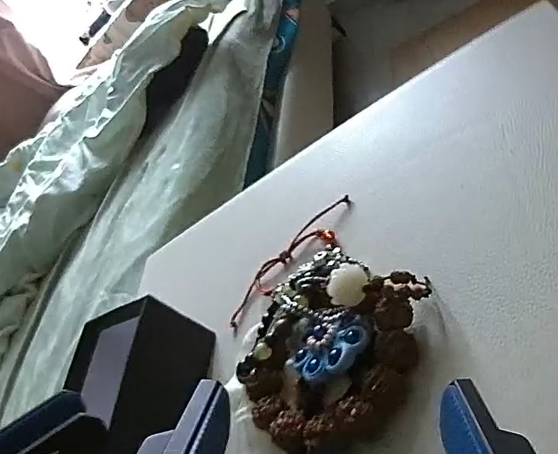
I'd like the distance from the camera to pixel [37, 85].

186.7 cm

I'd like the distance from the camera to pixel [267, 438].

23.6 cm

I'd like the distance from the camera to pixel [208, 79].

81.7 cm

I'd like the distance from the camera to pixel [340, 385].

20.3 cm

